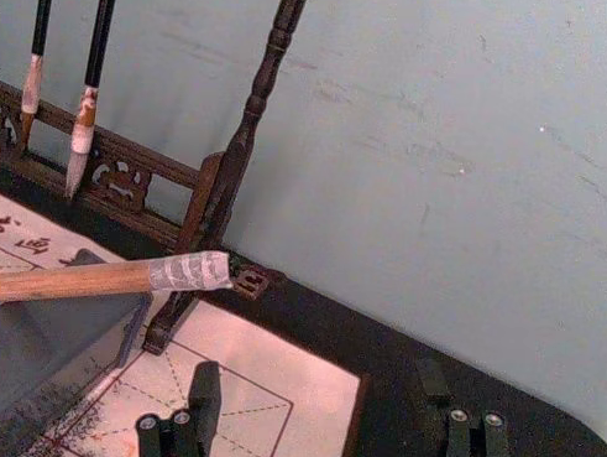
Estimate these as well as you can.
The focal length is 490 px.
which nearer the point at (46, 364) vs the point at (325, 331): point at (46, 364)
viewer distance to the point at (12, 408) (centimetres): 18.8
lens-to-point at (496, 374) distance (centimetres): 43.6
